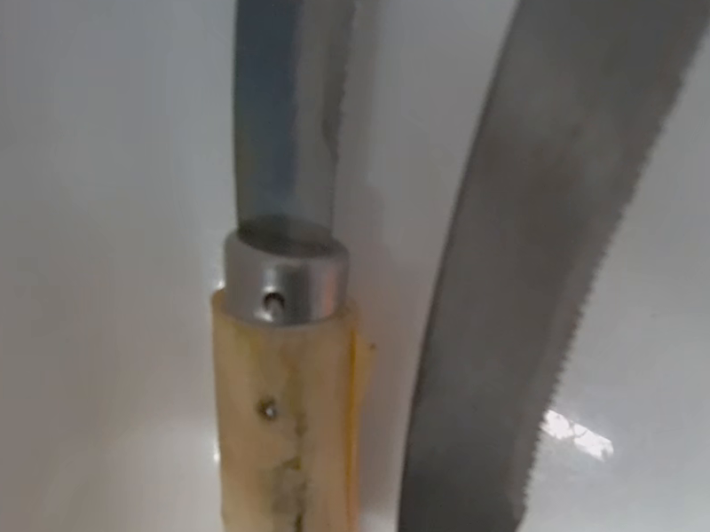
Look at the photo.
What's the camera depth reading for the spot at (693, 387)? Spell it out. ten centimetres
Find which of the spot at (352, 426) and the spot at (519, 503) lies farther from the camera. the spot at (352, 426)
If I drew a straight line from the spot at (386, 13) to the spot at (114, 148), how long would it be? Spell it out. four centimetres
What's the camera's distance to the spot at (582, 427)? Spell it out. ten centimetres
